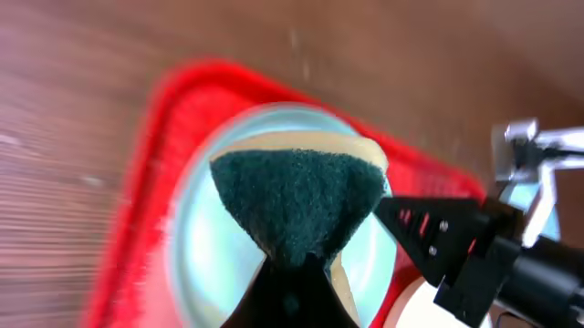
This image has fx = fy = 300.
Which of these is closer to the viewer: the sponge at 297,200 or the surface at 366,306?
sponge at 297,200
Next: depth of the surface at 408,285 minus depth of the surface at 52,186. [inches]
5.6
Of the two, the surface at 359,59 and the surface at 67,206, which is closest to the camera?
surface at 67,206
For this image, determine the depth of the surface at 29,101. [inches]
6.5
Distance, the sponge at 297,200 to the surface at 67,206 (inches)?
6.3
How far into the scene is the surface at 113,171, counting from the camera (inches)?
7.2
